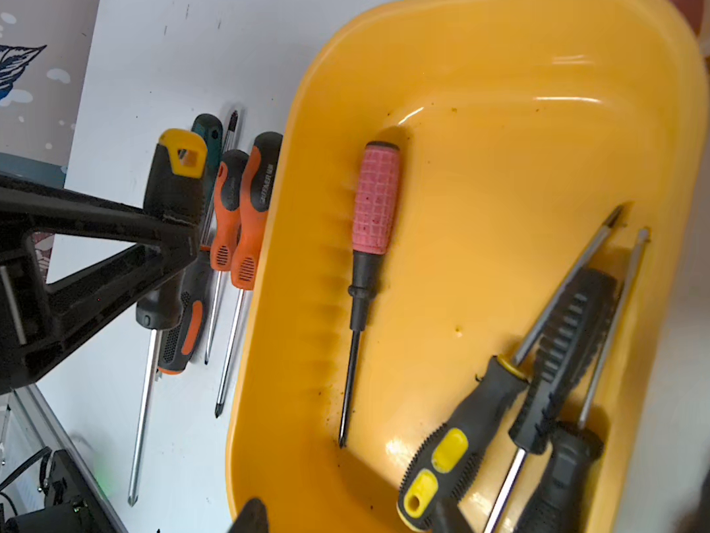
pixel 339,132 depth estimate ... 0.230 m
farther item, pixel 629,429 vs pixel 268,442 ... Pixel 268,442
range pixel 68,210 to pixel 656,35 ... 0.187 m
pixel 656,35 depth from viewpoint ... 0.130 m
